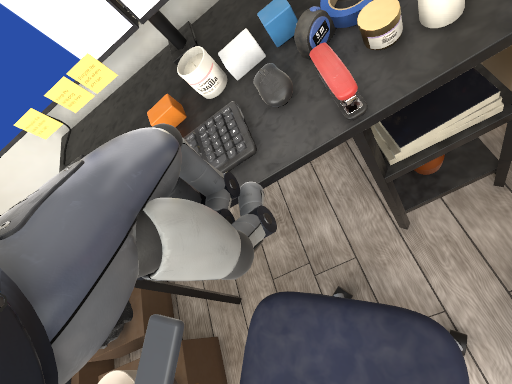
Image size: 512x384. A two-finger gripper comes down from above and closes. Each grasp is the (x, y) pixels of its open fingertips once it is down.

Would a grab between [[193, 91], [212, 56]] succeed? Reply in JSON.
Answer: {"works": true}

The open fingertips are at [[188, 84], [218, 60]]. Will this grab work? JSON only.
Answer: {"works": true}

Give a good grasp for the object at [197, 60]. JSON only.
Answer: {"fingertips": [[189, 89], [217, 57]]}

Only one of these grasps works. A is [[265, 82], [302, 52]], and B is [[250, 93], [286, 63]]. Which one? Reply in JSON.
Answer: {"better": "B", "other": "finger_hits_object"}

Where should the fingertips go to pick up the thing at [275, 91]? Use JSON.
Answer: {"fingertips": [[259, 102], [292, 74]]}

